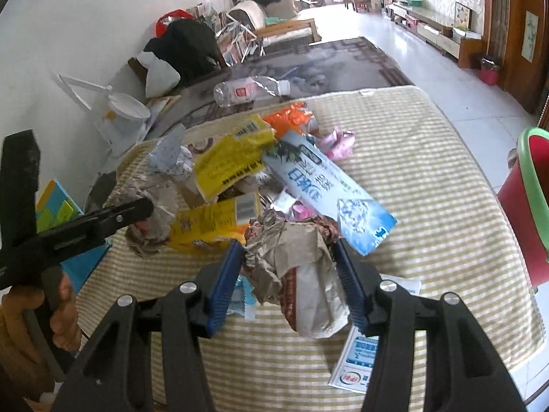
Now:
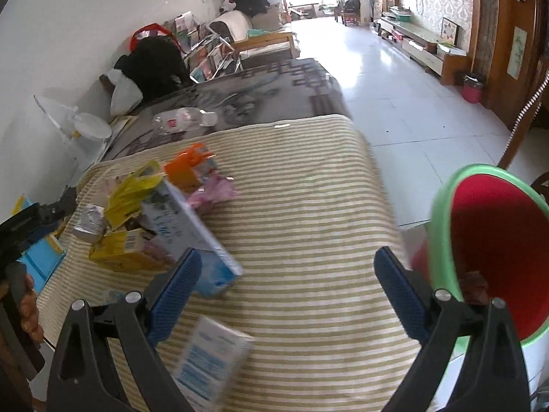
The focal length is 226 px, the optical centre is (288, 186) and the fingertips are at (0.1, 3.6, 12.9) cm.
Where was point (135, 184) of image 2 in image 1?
[236, 143]
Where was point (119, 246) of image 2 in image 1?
[224, 219]
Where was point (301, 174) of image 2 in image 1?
[404, 134]
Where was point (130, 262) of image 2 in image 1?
[234, 238]
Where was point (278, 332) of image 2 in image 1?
[430, 276]
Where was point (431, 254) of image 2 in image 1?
[529, 199]
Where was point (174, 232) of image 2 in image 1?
[320, 184]
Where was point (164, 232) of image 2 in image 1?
[306, 186]
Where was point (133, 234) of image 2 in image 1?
[247, 200]
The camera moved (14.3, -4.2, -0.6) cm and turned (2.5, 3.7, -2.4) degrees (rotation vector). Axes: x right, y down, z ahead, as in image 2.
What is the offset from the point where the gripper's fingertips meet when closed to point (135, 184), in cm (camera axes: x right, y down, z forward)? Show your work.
Same point in image 1: (236, 143)
Lens distortion: too large to triangulate
Depth by eye ≈ 27.1 cm
Right of the camera ≈ -22.1 cm
Down from the camera ≈ -0.3 cm
From the fingertips = (right, down, depth) - fingertips = (-22.1, -0.3, 27.1) - (0.1, 3.6, 12.9) = (-22.2, -3.9, 14.2) cm
Would closing now pinch that exact spot? no
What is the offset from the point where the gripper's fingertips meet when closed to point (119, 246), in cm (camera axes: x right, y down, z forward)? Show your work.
Same point in image 1: (224, 219)
Lens distortion: too large to triangulate
Depth by eye ≈ 23.0 cm
Right of the camera ≈ -22.6 cm
Down from the camera ≈ 8.0 cm
From the fingertips = (right, down, depth) - fingertips = (-22.6, 8.0, 23.0) - (0.1, 3.6, 12.9) = (-22.7, 4.4, 10.1) cm
Would closing now pinch that exact spot? no
